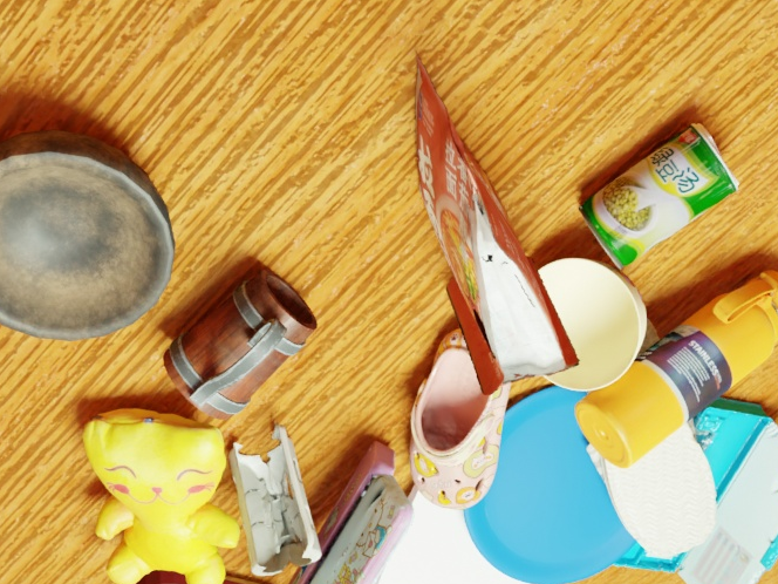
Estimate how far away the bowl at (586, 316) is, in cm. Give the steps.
Endpoints: (589, 259), (589, 392)
Physical size ≈ 12.0 cm
Apparent size = 392 − 259 = 133 px
Focal length ≈ 1080 px
Depth = focal length × physical size ÷ apparent size = 1080 × 12.0 ÷ 133 = 97.4 cm
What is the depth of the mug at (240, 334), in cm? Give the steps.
Endpoints: (185, 399), (294, 290)
Physical size ≈ 12.8 cm
Apparent size = √((294 − 185)² + (399 − 290)²) = 154 px
Depth = focal length × physical size ÷ apparent size = 1080 × 12.8 ÷ 154 = 89.8 cm
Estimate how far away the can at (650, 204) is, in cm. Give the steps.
Endpoints: (596, 239), (719, 153)
Physical size ≈ 12.7 cm
Apparent size = √((719 − 596)² + (239 − 153)²) = 150 px
Depth = focal length × physical size ÷ apparent size = 1080 × 12.7 ÷ 150 = 91.4 cm
